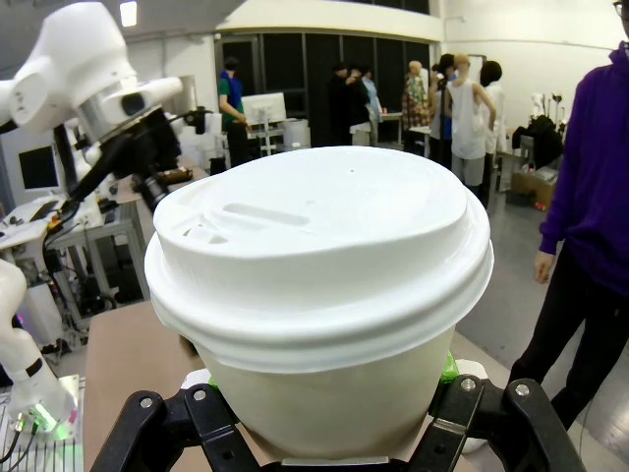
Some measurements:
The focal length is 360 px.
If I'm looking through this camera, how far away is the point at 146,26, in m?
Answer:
Depth: 4.308 m.
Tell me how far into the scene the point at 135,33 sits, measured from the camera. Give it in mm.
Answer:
I'd estimate 4562 mm.
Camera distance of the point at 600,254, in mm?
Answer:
The depth is 761 mm.
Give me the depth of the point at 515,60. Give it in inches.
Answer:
I'd estimate 206.4 in.
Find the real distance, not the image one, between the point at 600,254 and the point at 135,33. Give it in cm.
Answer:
630.0 cm
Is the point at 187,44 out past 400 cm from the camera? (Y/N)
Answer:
Y
